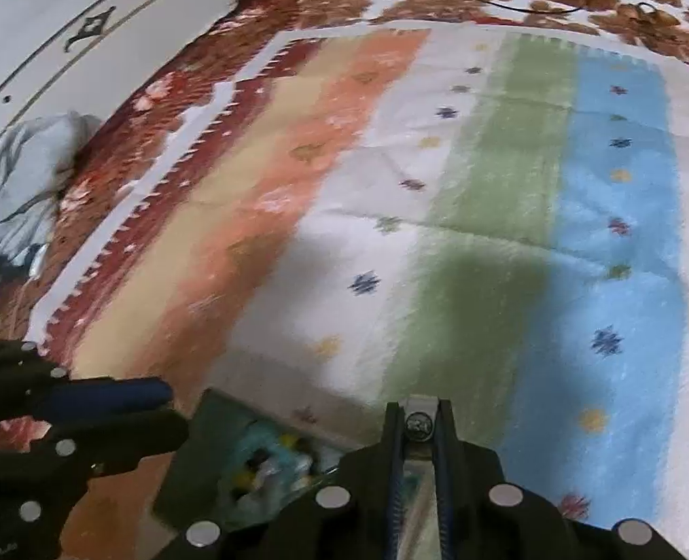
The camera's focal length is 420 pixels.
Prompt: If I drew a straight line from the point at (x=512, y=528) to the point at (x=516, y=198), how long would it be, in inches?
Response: 12.6 in.

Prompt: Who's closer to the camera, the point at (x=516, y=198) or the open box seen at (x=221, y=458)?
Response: The open box seen at (x=221, y=458).

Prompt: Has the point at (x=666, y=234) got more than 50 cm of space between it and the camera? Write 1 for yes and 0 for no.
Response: 0

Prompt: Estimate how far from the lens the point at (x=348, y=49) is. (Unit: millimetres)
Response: 589 mm.

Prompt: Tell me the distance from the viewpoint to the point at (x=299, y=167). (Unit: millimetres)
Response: 441 mm.

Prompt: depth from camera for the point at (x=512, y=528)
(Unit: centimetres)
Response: 6.4 cm.

